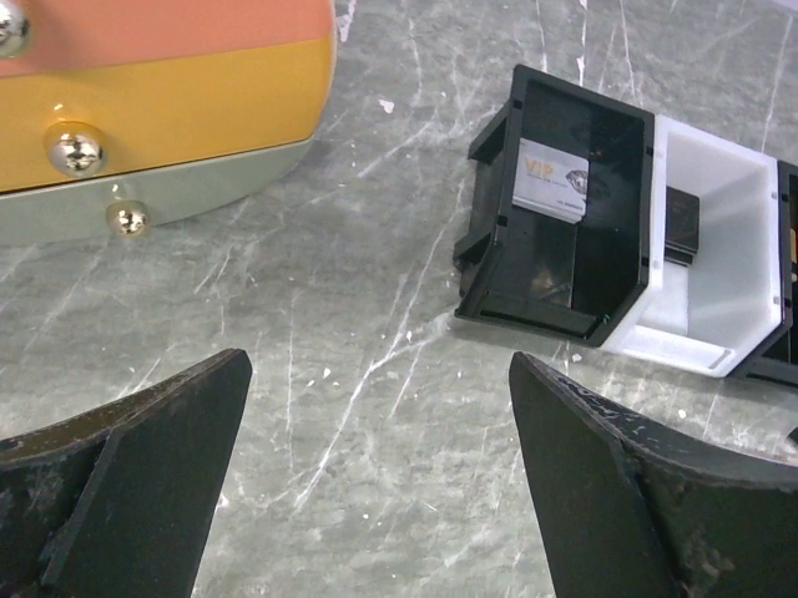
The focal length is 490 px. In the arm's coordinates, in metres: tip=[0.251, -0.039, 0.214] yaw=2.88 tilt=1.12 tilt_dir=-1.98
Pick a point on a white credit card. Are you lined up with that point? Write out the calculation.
White credit card: at (550, 175)
Where the gripper would land, going straight down: (319, 392)
Offset right in the picture: about 0.186 m
Offset up in the picture: about 0.184 m
Picture right, in the arm's axes = (cos(yaw), sin(yaw)) = (cos(2.88), sin(2.88)) = (-0.966, 0.259)
Picture up, in the arm's axes = (-sin(yaw), cos(yaw)) = (-0.259, -0.966)
Move = offset right * picture right + offset up * picture up = 0.186 * (-0.966, 0.259) + 0.184 * (-0.259, -0.966) = (-0.227, -0.130) m
Goal = tip + move = (0.251, -0.039) + (-0.227, -0.130) = (0.024, -0.169) m
Length of the move = sqrt((-0.227)^2 + (-0.130)^2) = 0.262 m
Lined up (within 0.02 m)? 0.262 >= 0.02, so no
